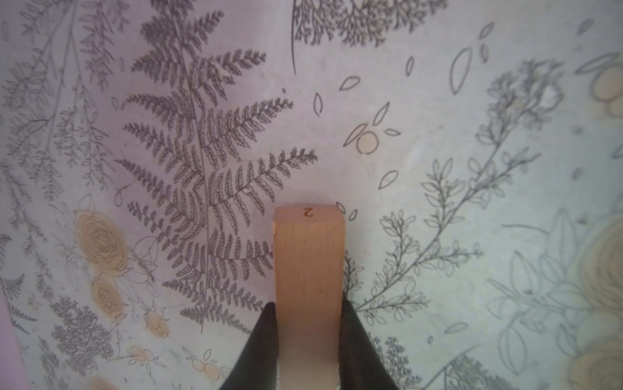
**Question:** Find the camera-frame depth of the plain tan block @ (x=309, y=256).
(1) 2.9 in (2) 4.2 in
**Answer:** 1

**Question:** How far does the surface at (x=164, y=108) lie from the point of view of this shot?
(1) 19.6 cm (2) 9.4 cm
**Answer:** 2

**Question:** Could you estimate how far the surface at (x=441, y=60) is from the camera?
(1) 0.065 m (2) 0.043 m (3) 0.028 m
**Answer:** 1

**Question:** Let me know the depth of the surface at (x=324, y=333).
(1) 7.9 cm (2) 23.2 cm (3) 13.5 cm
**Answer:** 1

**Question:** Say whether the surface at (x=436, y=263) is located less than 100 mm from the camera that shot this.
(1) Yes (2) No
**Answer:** 1

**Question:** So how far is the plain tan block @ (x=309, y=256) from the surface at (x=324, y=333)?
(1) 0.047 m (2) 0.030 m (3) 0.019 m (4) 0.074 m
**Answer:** 2

